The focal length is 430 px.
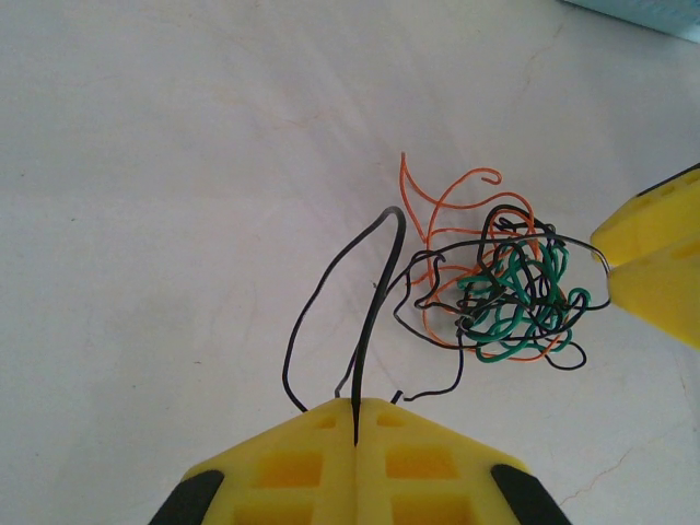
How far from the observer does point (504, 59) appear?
294 millimetres

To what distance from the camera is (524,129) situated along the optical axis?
0.960ft

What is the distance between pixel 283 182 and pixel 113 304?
0.096 m

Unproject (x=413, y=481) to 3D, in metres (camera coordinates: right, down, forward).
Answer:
(0.009, 0.031, 0.061)

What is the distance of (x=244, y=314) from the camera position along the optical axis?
0.658 ft

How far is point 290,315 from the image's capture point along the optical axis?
20.9 cm

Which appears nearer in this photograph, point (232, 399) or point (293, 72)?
point (232, 399)

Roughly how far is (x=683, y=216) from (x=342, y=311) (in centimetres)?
16.4

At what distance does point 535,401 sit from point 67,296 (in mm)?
258

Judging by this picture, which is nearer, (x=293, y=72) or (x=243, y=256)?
(x=243, y=256)

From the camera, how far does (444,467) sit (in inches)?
2.74

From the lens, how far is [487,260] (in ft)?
0.833

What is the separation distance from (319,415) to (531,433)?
0.738ft

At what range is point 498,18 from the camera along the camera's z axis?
29.6cm

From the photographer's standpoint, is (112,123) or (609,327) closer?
(112,123)

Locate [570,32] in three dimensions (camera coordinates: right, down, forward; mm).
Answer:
(169, -176, 327)

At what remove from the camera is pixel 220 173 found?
0.671 feet
